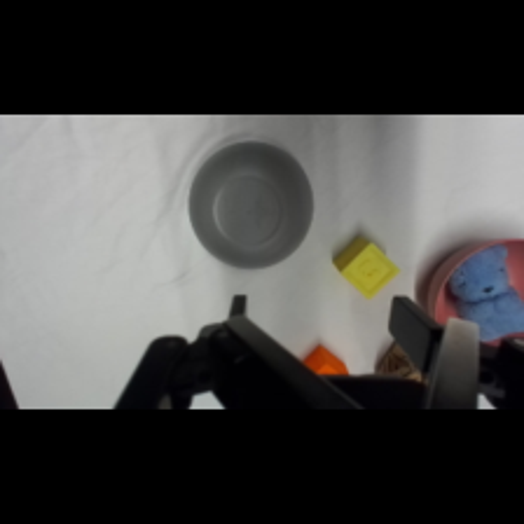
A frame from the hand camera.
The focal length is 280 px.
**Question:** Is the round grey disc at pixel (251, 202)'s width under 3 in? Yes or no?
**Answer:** no

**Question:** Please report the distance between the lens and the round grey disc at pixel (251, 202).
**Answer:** It's about 34.2 cm away.

